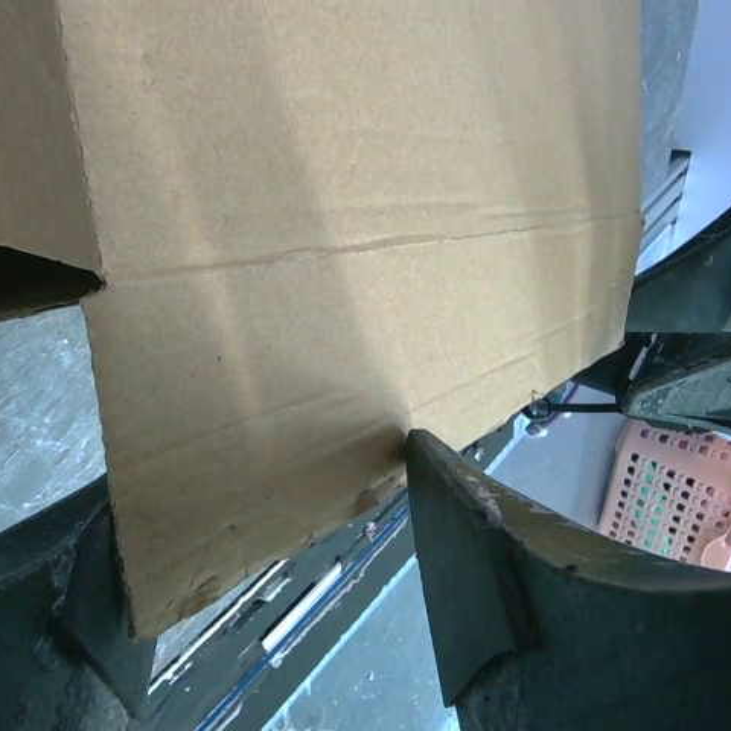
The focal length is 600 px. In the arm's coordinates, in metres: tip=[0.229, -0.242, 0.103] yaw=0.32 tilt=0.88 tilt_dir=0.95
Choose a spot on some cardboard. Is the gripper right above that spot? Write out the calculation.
Cardboard: at (349, 224)
Spot straight below the gripper: (286, 441)
Offset right in the image: about 0.001 m
Offset up in the image: about 0.055 m
Image right, in the arm's axes = (cos(yaw), sin(yaw)) = (cos(0.32), sin(0.32)) = (0.949, 0.315)
Image up, in the arm's axes = (-sin(yaw), cos(yaw)) = (-0.315, 0.949)
Move = offset right * image right + offset up * image up = 0.001 * (0.949, 0.315) + 0.055 * (-0.315, 0.949) = (-0.016, 0.053) m
Target = tip + move = (0.229, -0.242) + (-0.016, 0.053) = (0.213, -0.189) m
Distance to move = sqrt((-0.016)^2 + 0.053^2) = 0.055 m
Lined up (within 0.02 m)? 0.055 >= 0.02, so no
